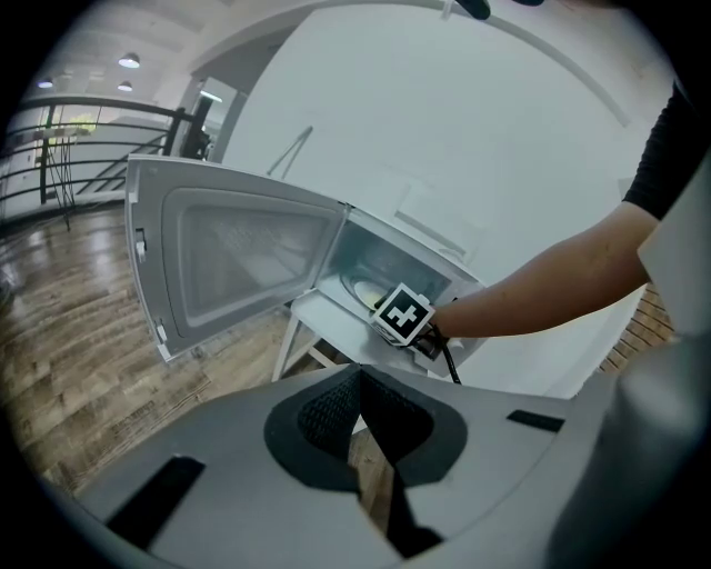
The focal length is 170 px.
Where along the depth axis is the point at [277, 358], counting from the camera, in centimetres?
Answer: Around 65.1 centimetres.
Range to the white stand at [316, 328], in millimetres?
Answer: Around 356 millimetres.
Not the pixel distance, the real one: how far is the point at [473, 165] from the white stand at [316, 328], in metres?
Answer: Around 0.776 metres.
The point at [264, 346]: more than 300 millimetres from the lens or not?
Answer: Yes.
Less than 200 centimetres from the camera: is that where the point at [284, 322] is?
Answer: Yes.
